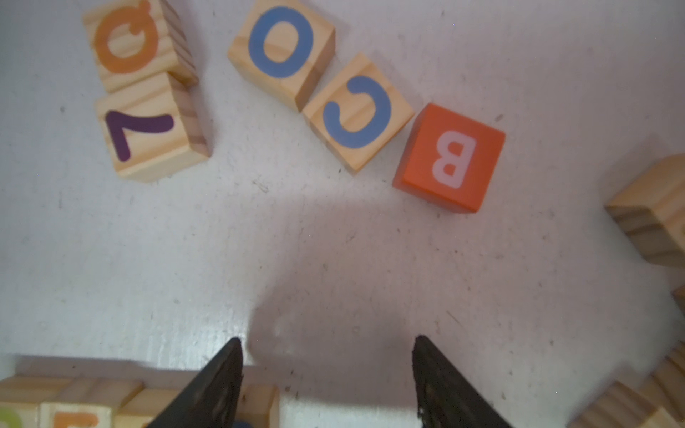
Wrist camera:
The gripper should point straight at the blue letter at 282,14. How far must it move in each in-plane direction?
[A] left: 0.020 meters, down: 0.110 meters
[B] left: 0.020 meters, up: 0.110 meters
B
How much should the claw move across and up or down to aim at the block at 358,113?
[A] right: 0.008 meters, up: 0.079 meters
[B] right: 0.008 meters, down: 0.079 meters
A
